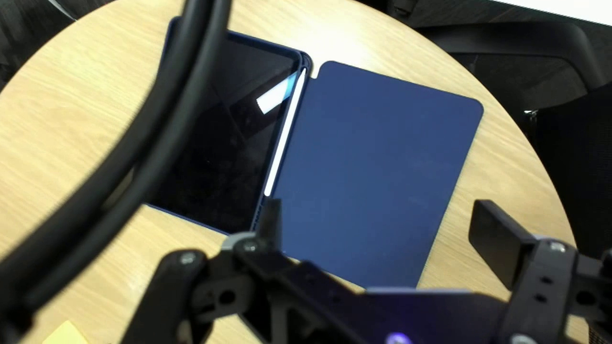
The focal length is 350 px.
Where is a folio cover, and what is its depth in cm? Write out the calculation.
Pixel: (383, 133)
Edges: (287, 149), (448, 203)
Span in the image = √((448 − 287)² + (203 − 149)²) = 170 px
Physical span ≈ 20.5 cm
Distance = focal length × physical span ÷ span in the image = 350 × 20.5 ÷ 170 = 42.2 cm
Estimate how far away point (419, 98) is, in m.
0.41
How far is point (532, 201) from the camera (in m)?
0.41
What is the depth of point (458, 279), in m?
0.43
